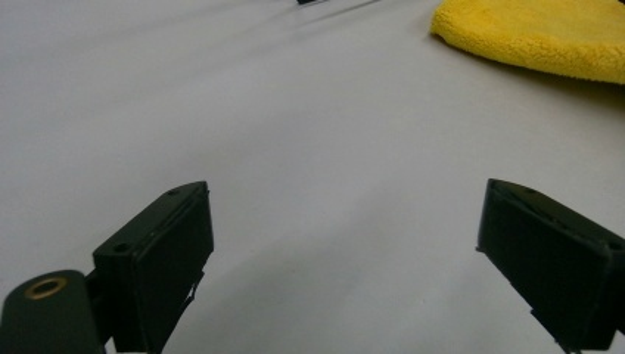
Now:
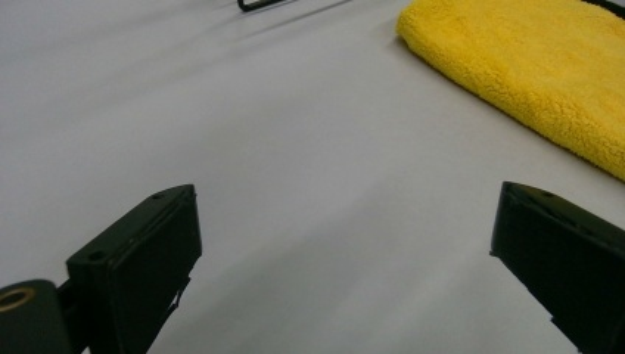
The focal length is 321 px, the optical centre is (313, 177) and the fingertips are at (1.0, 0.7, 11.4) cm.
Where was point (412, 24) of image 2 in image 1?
[447, 20]
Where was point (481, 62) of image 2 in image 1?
[520, 37]
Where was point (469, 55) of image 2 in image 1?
[507, 34]
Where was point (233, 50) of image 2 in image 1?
[291, 37]
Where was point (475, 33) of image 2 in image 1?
[502, 21]
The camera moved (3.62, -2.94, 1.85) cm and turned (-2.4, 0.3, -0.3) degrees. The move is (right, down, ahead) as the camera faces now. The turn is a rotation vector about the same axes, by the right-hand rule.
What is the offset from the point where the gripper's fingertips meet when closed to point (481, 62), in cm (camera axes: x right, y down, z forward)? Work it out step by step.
Same point in image 1: (520, 37)
Lens distortion: small
Corrected for the turn = (520, 37) rotated by (2.4, -0.3, 0.3) degrees = (522, 22)
Shift in x = 522 - 481 = 41 px
Pixels from centre = 522 - 313 = 209 px
Depth = (focal length * move right - pixels from centre * move ahead) / shift = (321 * 3.62 - 209 * 1.85) / 41 = (1162.02 - 386.65) / 41 = 775.37 / 41 = 18.9 cm
Right of the camera = (x - centre x) * depth / focal length = (481 - 313) * 18.9 / 321 = 9.9 cm
Down from the camera = (y - centre y) * depth / focal length = (62 - 177) * 18.9 / 321 = -6.8 cm
From the fingertips = (right, down, depth) - fingertips = (9.9, -6.8, 18.9) - (1.0, 0.7, 11.4) = (8.9, -7.5, 7.5) cm
Between the fingers? no
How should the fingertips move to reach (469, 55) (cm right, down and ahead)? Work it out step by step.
Same point in image 1: (507, 34)
Lens distortion: small
Corrected for the turn = (507, 34) rotated by (2.4, -0.3, 0.3) degrees = (509, 19)
Shift in x = 509 - 469 = 40 px
Pixels from centre = 509 - 313 = 196 px
Depth = (focal length * move right - pixels from centre * move ahead) / shift = (321 * 3.62 - 196 * 1.85) / 40 = (1162.02 - 362.6) / 40 = 799.42 / 40 = 20.0 cm
Right of the camera = (x - centre x) * depth / focal length = (469 - 313) * 20.0 / 321 = 9.7 cm
Down from the camera = (y - centre y) * depth / focal length = (55 - 177) * 20.0 / 321 = -7.6 cm
From the fingertips = (right, down, depth) - fingertips = (9.7, -7.6, 20.0) - (1.0, 0.7, 11.4) = (8.7, -8.3, 8.6) cm
Between the fingers? no
